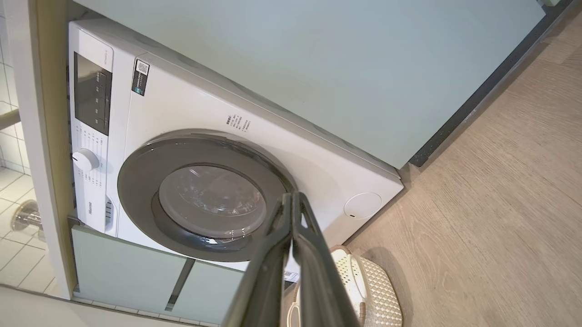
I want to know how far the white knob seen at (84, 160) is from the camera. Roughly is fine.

Estimated at 52 centimeters.

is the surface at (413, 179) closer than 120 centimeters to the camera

yes

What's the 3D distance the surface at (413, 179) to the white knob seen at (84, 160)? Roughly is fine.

Around 88 centimeters, point to point.

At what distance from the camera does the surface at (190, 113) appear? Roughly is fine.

About 47 centimeters from the camera.

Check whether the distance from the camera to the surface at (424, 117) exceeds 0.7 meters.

no

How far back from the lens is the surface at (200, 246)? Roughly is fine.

Estimated at 72 centimeters.

